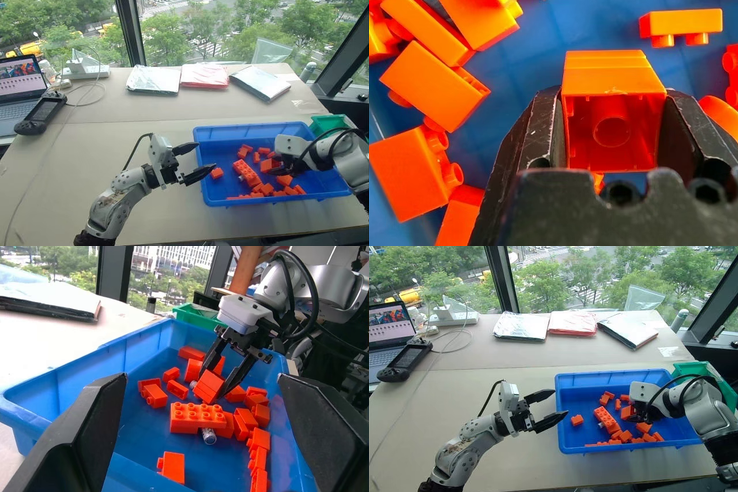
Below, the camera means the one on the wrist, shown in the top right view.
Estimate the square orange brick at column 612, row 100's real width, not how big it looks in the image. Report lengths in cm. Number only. 3.2
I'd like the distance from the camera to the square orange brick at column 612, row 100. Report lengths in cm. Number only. 9.2
